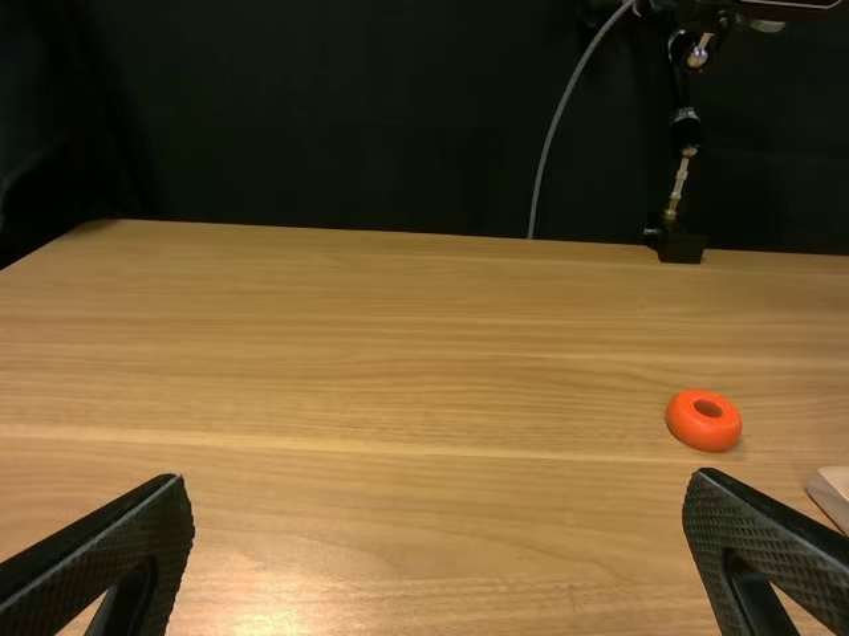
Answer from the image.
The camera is 22.4 centimeters above the tabletop.
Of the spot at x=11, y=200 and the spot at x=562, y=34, the spot at x=11, y=200 is lower.
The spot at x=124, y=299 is 0.0 centimeters above the tabletop.
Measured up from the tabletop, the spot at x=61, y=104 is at 13.1 centimeters.
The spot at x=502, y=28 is 21.8 centimeters above the tabletop.
